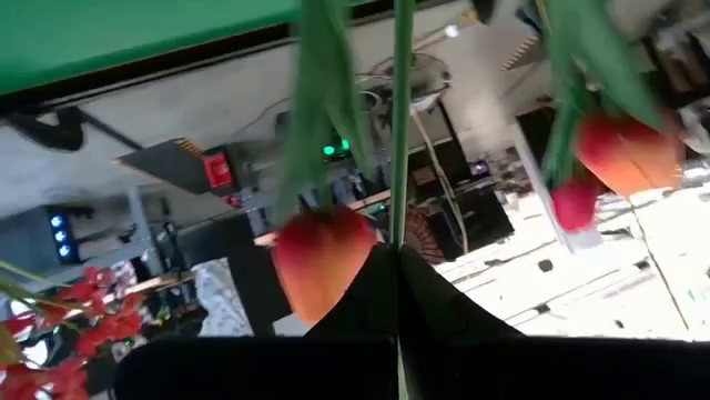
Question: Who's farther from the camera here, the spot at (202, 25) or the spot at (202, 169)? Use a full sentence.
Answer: Between the spot at (202, 25) and the spot at (202, 169), the one lying at greater depth is the spot at (202, 169).

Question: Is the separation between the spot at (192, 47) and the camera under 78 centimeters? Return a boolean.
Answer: True

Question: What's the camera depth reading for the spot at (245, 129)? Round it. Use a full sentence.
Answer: The z-distance from the camera to the spot at (245, 129) is 274 centimeters.

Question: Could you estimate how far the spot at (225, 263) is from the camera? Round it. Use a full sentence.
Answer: In this image, the depth of the spot at (225, 263) is roughly 549 centimeters.

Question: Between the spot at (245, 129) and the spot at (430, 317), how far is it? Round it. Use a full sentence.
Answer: Going straight from the spot at (430, 317) to the spot at (245, 129) covers 287 centimeters.

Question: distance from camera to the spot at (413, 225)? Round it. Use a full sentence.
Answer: The spot at (413, 225) has a depth from the camera of 324 centimeters.

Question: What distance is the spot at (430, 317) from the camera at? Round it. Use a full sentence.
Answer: The distance between the camera and the spot at (430, 317) comes out to 7 centimeters.

